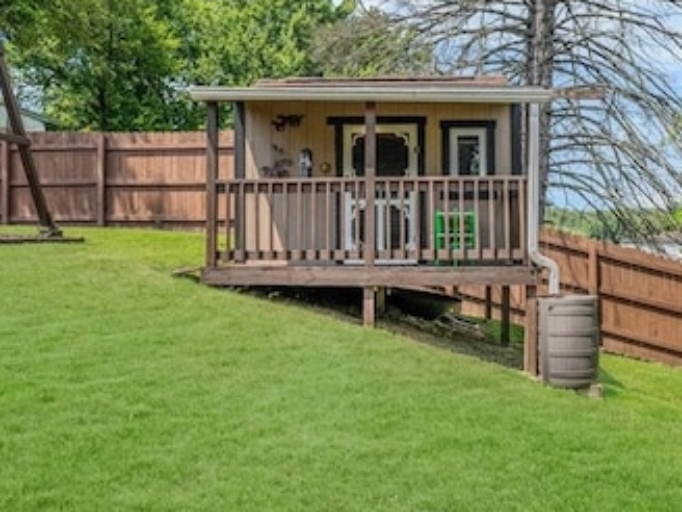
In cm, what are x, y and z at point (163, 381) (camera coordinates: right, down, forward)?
(-127, 90, 613)

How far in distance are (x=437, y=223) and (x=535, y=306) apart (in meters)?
2.41

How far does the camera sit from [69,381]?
5967mm

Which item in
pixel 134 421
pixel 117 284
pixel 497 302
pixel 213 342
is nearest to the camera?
pixel 134 421

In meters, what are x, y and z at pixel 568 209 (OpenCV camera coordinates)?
(4.08, -0.84, 15.00)

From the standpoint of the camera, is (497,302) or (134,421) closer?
(134,421)

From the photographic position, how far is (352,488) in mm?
4682

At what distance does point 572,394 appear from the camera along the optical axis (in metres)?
7.25

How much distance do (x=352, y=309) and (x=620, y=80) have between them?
6942mm

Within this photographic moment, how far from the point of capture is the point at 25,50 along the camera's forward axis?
873 inches

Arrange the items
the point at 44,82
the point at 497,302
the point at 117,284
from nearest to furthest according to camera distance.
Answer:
the point at 117,284
the point at 497,302
the point at 44,82

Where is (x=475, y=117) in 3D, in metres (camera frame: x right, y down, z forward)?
(1.79, -1.85, 11.21)

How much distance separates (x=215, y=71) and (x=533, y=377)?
20.5 meters

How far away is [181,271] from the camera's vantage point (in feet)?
33.7

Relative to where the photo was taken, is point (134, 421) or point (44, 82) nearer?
point (134, 421)

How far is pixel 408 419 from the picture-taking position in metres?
5.80

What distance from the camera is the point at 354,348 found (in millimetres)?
7616

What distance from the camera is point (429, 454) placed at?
17.1 ft

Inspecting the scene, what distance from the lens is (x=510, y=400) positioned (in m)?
6.60

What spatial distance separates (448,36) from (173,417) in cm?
1102

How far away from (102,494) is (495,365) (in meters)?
4.73

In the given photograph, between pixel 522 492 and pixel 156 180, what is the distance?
13487 mm
